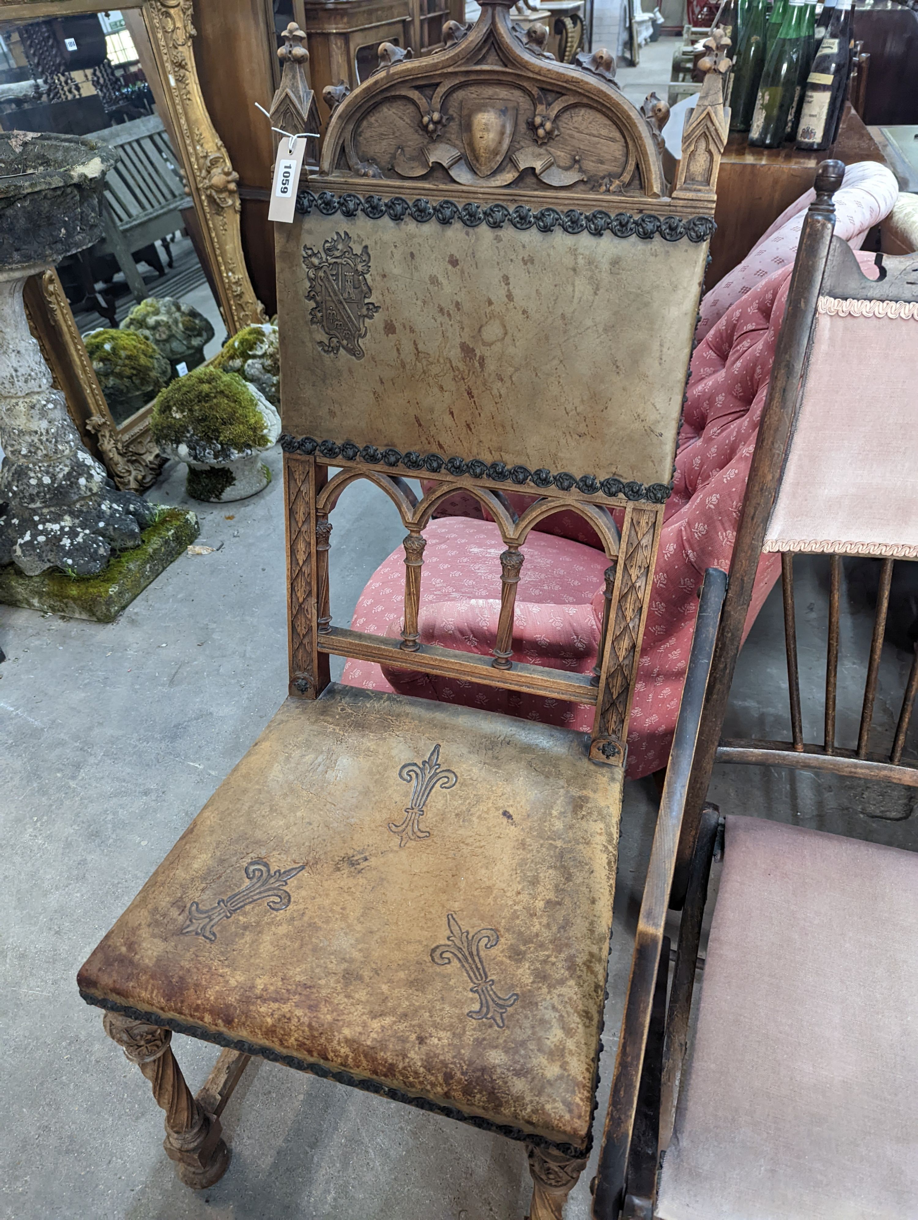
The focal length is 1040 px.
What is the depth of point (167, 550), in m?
2.224
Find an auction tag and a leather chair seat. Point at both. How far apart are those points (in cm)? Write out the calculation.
Auction tag: pixel (287, 179), depth ≈ 102.9 cm
Leather chair seat: pixel (394, 908), depth ≈ 101.7 cm
Gap across the image ≈ 72.5 cm
Depth gap = 102.9 − 101.7 = 1.2 cm
Distance = √(gap across the image² + depth gap²) = √(72.5² + 1.2²) = 72.5 cm
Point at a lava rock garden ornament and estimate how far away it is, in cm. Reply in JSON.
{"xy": [216, 433], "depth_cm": 234.5}
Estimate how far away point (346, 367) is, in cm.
109.2
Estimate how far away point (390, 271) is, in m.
1.043
